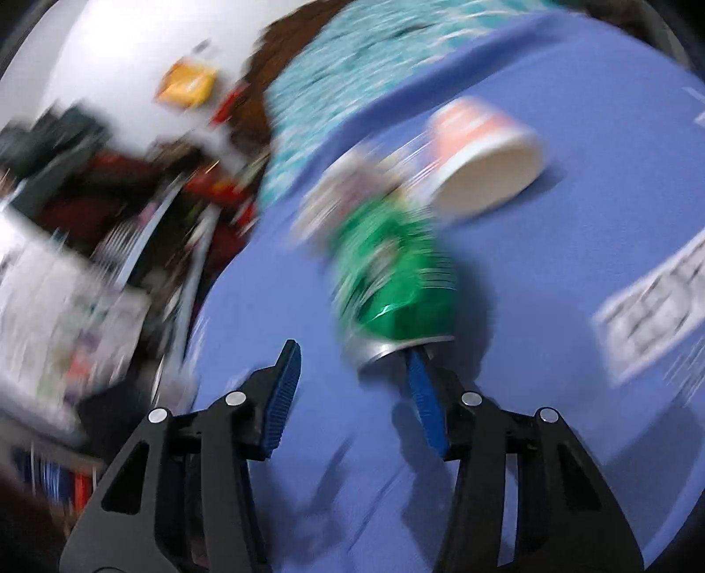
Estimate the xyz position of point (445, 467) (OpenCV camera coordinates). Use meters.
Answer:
(0.048, 0.095, 0.111)

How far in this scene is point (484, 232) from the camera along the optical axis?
161 mm

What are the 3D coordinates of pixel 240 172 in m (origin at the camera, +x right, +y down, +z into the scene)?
(-0.904, -0.907, 1.954)

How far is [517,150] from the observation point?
0.129 m

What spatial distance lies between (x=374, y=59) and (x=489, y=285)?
2.989 feet

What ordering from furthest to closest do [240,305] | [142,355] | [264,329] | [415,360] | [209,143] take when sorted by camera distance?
1. [209,143]
2. [142,355]
3. [240,305]
4. [264,329]
5. [415,360]

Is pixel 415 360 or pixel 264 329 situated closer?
pixel 415 360

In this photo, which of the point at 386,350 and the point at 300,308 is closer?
the point at 386,350

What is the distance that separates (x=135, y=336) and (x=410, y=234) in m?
1.090

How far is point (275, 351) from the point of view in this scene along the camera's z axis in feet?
0.952

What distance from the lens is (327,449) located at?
0.172m

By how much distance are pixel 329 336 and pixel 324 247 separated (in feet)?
0.308

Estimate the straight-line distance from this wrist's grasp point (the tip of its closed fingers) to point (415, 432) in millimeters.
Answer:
59

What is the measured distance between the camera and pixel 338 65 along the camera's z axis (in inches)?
40.11

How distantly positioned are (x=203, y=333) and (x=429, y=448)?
644 mm

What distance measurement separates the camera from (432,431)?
73 mm

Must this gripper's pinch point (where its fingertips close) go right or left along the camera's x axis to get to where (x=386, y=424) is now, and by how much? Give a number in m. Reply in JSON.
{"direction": "right", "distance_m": 0.020}

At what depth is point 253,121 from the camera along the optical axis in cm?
173.9

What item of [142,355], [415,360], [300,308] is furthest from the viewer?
[142,355]

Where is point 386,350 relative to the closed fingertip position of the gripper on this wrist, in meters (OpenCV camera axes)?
(0.014, -0.007, -0.013)

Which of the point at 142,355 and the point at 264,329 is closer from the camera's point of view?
the point at 264,329

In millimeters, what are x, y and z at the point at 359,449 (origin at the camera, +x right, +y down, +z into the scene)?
(5, 108, 154)

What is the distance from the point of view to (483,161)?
0.141 metres

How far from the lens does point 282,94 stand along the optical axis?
1463 mm

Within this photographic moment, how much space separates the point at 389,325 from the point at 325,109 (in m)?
0.863

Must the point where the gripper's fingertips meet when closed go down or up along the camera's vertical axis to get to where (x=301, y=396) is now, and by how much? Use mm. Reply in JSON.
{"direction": "down", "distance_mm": 63}

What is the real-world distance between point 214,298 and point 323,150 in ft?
1.578
